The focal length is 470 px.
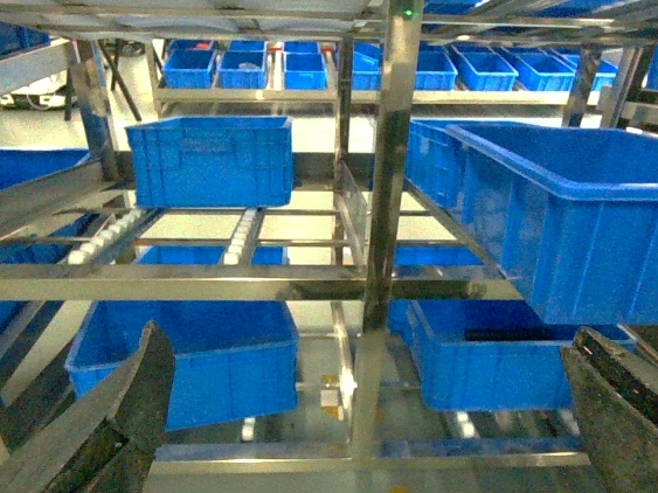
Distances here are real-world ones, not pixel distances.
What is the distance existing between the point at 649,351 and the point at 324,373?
2.769 ft

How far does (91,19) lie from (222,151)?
311mm

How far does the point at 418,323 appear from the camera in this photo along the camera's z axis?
3.375 ft

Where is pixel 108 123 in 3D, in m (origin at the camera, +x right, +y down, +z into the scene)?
(-0.581, -0.327, 1.241)

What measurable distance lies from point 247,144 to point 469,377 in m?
0.65

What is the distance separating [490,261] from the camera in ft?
2.34

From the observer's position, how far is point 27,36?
1.01 metres

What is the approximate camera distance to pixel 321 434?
4.082 ft

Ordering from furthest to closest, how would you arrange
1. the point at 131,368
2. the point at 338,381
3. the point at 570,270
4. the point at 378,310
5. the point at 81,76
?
the point at 338,381 > the point at 81,76 > the point at 378,310 > the point at 570,270 > the point at 131,368

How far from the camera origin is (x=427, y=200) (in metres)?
1.06

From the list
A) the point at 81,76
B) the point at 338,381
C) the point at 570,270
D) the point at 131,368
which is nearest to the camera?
the point at 131,368

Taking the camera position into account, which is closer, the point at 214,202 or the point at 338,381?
the point at 214,202

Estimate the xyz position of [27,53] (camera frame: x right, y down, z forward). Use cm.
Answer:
(-62.8, -40.5, 97.8)

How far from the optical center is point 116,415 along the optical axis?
7.9 centimetres

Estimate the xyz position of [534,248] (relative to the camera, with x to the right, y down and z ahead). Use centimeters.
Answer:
(24.4, 0.2, 55.4)

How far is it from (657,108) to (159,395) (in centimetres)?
136.7

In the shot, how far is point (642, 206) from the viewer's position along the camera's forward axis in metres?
0.48

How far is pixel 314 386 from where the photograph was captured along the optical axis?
1380 millimetres

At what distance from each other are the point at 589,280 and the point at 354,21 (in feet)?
1.78

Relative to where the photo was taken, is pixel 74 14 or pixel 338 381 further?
pixel 338 381

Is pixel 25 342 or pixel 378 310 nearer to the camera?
pixel 378 310

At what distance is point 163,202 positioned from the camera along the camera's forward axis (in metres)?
0.95

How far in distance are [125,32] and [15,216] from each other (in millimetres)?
425
